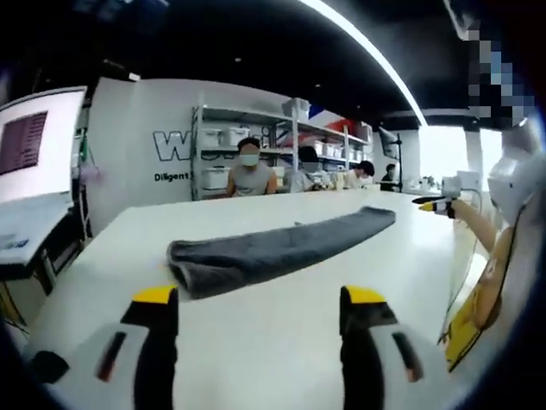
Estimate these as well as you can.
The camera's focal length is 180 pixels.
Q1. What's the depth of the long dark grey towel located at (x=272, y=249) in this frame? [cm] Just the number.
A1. 33.7

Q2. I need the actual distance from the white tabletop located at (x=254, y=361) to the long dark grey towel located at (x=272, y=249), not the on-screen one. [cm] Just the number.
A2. 22.6

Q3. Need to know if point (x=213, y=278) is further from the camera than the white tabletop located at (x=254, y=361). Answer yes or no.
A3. Yes

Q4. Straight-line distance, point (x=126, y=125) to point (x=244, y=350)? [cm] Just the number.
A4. 293.4

